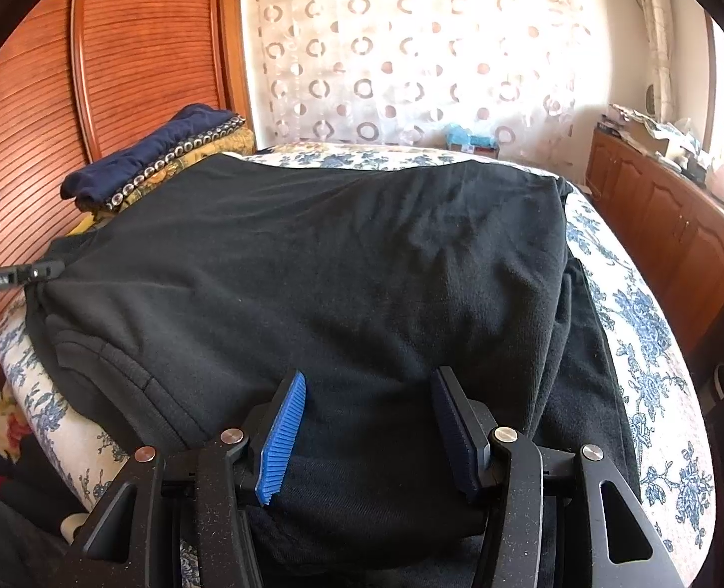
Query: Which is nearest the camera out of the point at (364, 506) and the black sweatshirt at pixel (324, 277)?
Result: It's the point at (364, 506).
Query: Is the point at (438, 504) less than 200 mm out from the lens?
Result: Yes.
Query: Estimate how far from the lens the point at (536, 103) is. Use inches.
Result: It's roughly 56.6 in from the lens.
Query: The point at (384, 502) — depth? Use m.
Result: Looks like 0.086 m.
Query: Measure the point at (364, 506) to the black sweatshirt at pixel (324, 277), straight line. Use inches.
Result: About 4.9 in apart.
